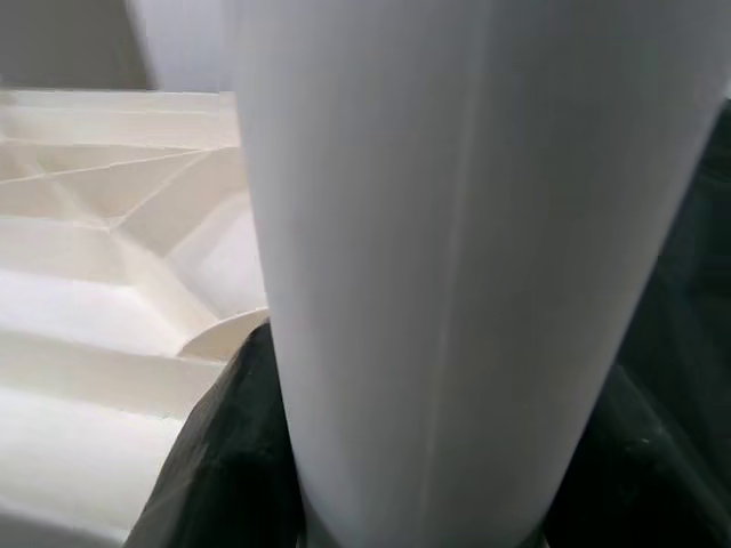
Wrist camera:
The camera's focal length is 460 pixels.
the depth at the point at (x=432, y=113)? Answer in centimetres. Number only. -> 4.3
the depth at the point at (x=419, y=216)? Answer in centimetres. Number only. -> 4.7
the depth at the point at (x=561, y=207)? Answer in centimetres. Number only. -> 4.6
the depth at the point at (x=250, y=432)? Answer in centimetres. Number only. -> 5.7
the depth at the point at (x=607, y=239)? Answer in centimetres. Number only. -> 4.9
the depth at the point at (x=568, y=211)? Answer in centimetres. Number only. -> 4.7
